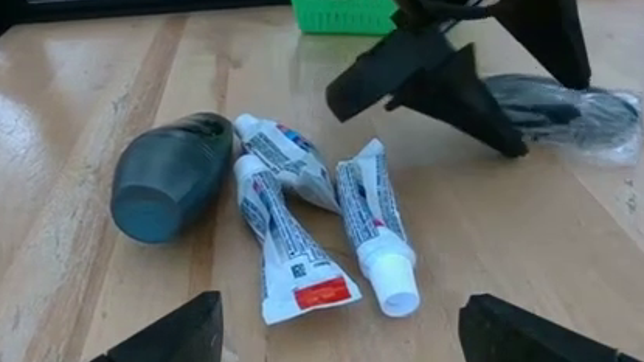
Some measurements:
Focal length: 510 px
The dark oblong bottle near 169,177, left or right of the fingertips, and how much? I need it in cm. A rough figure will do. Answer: 6 centimeters to the left.
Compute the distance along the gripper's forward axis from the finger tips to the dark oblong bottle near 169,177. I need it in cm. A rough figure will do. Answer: The dark oblong bottle near 169,177: 11 centimeters.
